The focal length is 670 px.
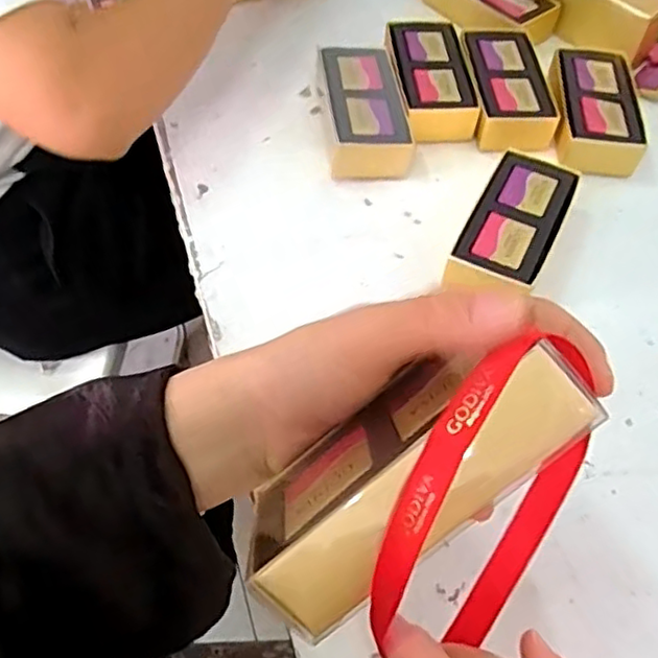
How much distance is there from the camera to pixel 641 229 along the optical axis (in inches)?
18.86

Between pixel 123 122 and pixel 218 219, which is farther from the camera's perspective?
pixel 218 219

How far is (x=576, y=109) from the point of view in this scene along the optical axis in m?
0.50

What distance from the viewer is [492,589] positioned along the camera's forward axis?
9.32 inches

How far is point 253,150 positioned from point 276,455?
0.32 meters

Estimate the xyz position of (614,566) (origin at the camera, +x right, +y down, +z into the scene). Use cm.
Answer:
(14.6, 12.1, 34.4)

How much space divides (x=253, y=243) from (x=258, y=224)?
1.8 centimetres

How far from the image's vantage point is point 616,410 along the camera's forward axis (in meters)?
0.40

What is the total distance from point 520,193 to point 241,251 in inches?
7.54

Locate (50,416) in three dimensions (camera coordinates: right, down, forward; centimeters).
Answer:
(-11.9, 3.7, 28.8)

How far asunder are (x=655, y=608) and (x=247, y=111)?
0.43m

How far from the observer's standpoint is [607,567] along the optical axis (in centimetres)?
34.4

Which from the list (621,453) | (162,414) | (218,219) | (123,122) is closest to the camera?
(162,414)

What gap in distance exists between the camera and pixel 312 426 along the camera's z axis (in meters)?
0.24

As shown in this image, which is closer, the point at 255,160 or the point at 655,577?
the point at 655,577

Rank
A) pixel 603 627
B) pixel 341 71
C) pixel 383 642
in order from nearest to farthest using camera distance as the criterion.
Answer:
pixel 383 642, pixel 603 627, pixel 341 71

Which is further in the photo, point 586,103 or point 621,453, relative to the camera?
point 586,103

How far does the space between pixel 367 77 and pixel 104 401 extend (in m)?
0.34

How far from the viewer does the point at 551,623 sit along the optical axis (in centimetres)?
33.1

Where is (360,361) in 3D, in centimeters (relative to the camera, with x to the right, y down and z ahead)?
(1.0, 1.1, 22.0)

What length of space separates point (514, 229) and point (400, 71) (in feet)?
0.56

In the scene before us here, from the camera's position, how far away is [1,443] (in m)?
0.28

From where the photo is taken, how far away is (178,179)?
1.607 feet
